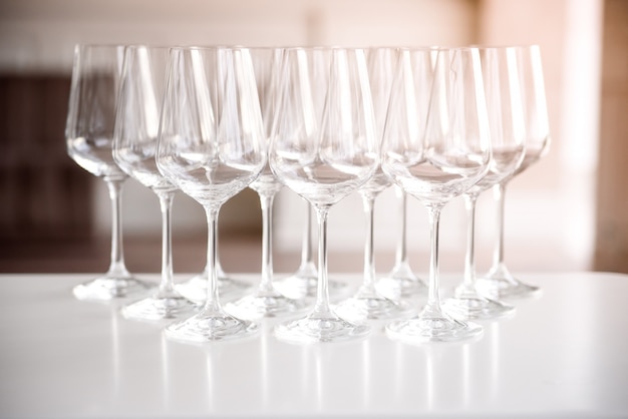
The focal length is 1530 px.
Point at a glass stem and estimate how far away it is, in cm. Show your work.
Pixel: (322, 264)
Endpoints: (322, 205), (323, 315)
Size in the image = sqrt((323 - 322)^2 + (315 - 205)^2) = 110 px
True size: about 8.5 cm
Distance from the camera = focal length * true size / size in the image = 1530 * 8.5 / 110 = 118.2 cm
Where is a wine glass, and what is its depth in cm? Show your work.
Pixel: (323, 157)
Endpoints: (319, 340), (327, 49)
Size in the image = sqrt((327 - 319)^2 + (340 - 49)^2) = 291 px
True size: about 22.0 cm
Distance from the camera = focal length * true size / size in the image = 1530 * 22.0 / 291 = 115.7 cm
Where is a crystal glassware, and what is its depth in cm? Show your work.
Pixel: (211, 157)
Endpoints: (209, 47), (211, 340)
Size in the image = sqrt((211 - 209)^2 + (340 - 47)^2) = 293 px
True size: about 22.1 cm
Distance from the camera = focal length * true size / size in the image = 1530 * 22.1 / 293 = 115.4 cm
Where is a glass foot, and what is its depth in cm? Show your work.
Pixel: (432, 329)
Endpoints: (385, 329), (482, 329)
Size in the image = 482 - 385 = 97 px
True size: about 7.4 cm
Distance from the camera = focal length * true size / size in the image = 1530 * 7.4 / 97 = 116.7 cm
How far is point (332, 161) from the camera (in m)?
1.153
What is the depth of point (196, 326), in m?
1.177
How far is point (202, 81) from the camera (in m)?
1.153
